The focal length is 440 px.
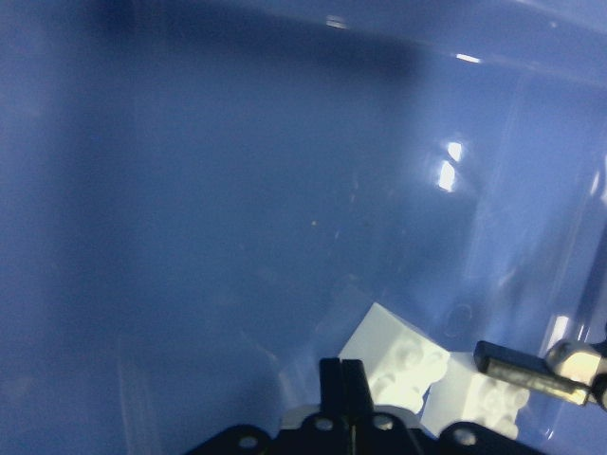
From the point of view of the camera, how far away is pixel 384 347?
0.161 metres

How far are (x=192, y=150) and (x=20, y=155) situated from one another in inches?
1.59

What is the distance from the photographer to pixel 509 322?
21.7 cm

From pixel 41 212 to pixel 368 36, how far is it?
10.3 centimetres

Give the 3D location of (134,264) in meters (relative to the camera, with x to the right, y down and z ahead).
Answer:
(-0.049, 0.010, 0.124)

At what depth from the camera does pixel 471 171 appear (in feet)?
0.566

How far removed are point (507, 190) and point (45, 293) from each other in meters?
0.172

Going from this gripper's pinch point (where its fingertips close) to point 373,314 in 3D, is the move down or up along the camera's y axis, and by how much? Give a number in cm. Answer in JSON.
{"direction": "up", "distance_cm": 2.5}

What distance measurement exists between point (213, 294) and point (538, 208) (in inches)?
5.90

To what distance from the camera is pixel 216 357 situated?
14.7cm

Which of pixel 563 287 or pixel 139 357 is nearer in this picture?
pixel 139 357

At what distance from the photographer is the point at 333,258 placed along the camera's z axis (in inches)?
6.13

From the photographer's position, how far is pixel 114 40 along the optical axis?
0.345 ft

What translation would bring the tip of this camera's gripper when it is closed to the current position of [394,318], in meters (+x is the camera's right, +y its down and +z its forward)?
(0.021, -0.024, 0.004)

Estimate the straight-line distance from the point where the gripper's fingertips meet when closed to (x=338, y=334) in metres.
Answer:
0.019

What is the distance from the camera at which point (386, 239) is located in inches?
6.45

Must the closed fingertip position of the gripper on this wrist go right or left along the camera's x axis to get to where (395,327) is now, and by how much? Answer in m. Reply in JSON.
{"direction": "right", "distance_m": 0.020}

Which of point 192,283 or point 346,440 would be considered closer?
point 346,440

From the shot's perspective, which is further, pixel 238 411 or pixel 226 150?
pixel 238 411

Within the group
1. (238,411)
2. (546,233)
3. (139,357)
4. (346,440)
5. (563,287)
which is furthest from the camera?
(563,287)

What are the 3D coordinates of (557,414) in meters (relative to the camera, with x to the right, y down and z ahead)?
(0.157, 0.116, 0.273)

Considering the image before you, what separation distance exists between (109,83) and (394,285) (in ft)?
0.395

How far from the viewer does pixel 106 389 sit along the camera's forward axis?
132mm

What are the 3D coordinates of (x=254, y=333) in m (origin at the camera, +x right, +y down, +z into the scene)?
(-0.018, 0.036, 0.151)

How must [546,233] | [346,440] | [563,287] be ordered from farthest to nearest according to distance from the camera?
[563,287], [546,233], [346,440]

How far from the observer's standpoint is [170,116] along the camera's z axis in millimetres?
116

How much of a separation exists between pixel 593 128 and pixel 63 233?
8.49 inches
